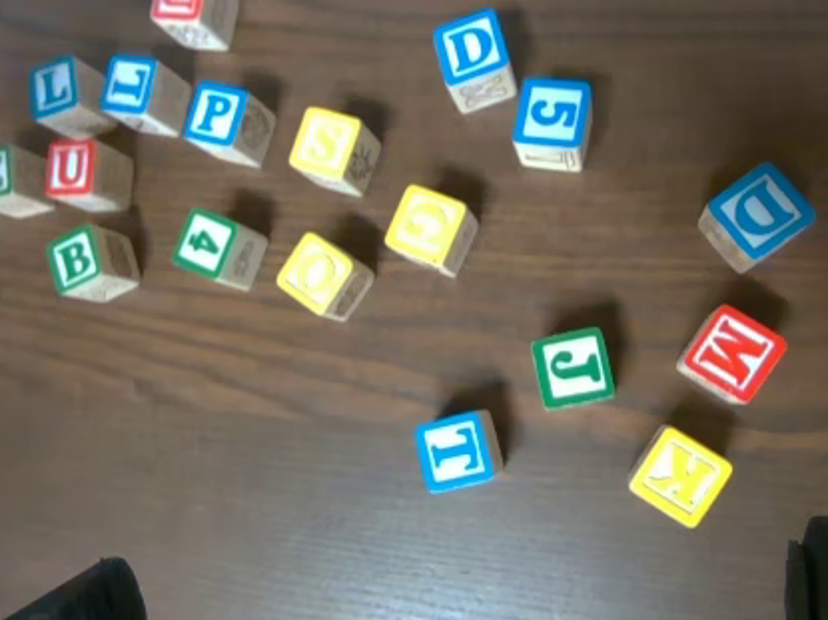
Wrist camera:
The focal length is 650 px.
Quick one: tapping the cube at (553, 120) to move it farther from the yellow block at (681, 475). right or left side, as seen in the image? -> right
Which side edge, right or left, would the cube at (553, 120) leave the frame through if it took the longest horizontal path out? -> left
